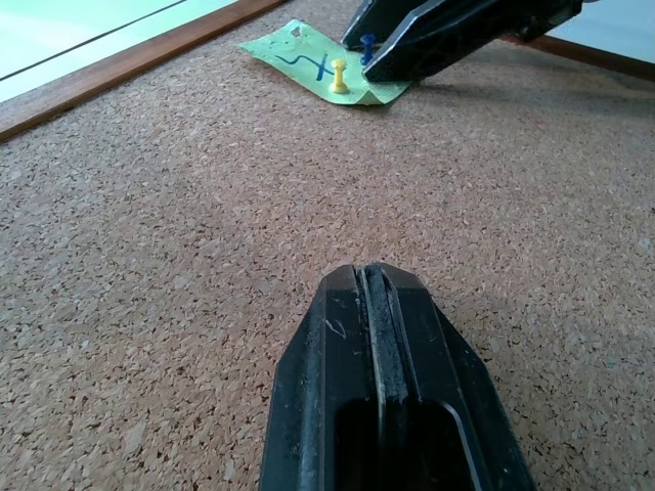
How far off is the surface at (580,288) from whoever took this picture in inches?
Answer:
4.6 inches
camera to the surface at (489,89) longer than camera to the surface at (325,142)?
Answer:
Yes
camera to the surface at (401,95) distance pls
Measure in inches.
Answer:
7.1 inches
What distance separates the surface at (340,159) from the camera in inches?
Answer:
5.8 inches
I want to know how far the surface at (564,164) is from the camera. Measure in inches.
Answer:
6.1 inches
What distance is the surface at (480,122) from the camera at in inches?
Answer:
6.7 inches
